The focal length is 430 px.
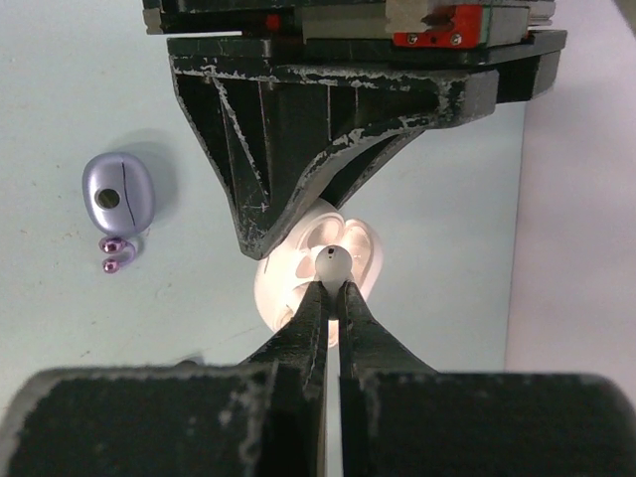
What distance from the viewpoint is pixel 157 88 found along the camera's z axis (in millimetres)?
339

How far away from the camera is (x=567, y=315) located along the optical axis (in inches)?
20.78

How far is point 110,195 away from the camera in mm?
316

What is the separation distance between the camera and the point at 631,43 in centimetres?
42.2

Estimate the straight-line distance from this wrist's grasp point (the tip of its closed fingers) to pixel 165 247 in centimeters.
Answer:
25.5

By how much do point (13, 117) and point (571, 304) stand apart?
598 mm

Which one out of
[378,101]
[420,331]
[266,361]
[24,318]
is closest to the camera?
[266,361]

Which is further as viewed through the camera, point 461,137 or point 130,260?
point 461,137

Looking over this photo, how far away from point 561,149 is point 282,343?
52.9 cm

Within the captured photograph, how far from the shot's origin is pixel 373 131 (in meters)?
0.100

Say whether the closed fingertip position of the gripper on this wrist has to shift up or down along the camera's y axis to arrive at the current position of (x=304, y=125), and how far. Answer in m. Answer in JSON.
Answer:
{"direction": "up", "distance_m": 0.051}

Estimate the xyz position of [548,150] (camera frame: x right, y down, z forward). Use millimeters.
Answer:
(287, -110, 518)

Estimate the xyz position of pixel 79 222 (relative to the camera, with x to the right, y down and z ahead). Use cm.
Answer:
(-18.2, -1.3, 33.3)

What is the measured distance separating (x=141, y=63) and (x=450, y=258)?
1.285ft

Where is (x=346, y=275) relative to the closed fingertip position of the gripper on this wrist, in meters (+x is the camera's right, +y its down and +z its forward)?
(0.003, -0.005, -0.008)

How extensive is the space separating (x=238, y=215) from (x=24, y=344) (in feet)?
0.870

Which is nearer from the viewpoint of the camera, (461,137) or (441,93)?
(441,93)

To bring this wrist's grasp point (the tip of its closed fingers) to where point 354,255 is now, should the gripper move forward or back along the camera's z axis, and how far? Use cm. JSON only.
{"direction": "forward", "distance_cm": 2.5}

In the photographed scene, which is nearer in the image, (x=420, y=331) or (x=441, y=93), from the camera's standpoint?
(x=441, y=93)

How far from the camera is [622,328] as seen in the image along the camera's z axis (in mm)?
472

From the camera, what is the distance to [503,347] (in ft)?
2.011

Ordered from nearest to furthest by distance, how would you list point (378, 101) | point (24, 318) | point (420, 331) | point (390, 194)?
point (378, 101)
point (24, 318)
point (390, 194)
point (420, 331)

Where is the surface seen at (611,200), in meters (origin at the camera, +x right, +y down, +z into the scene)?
(0.330, -0.043, 0.462)

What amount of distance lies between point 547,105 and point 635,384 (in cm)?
34.3

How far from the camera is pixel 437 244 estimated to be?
20.14 inches

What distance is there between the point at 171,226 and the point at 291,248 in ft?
0.731

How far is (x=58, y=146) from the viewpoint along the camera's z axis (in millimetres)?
317
